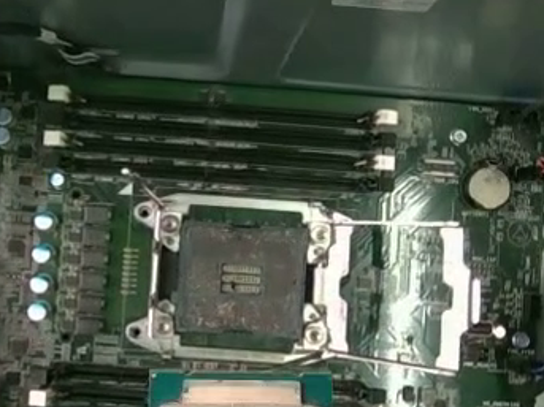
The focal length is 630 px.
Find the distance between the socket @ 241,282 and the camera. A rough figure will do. 11 inches
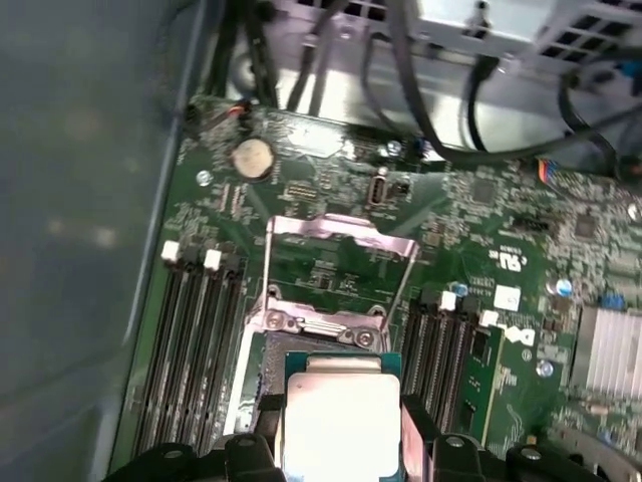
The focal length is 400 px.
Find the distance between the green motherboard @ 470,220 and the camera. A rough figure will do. 8 inches
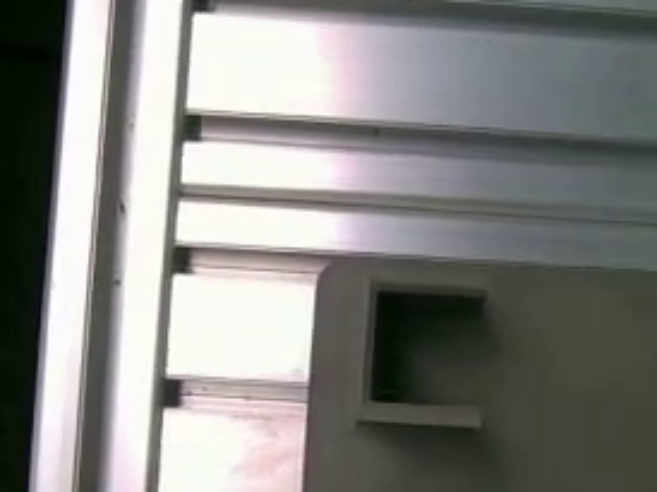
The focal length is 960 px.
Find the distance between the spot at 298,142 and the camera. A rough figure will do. 12 inches
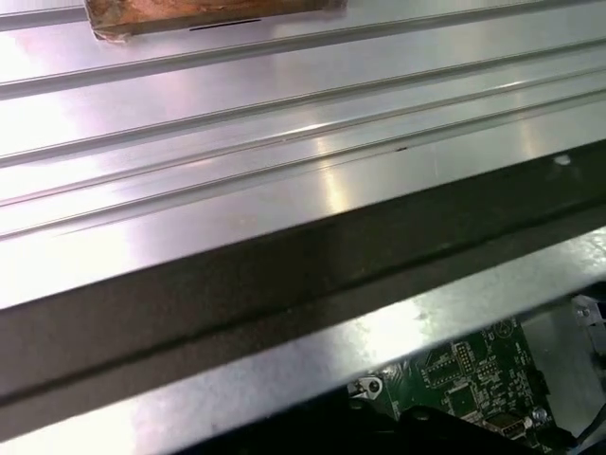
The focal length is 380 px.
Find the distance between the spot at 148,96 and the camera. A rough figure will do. 8 inches
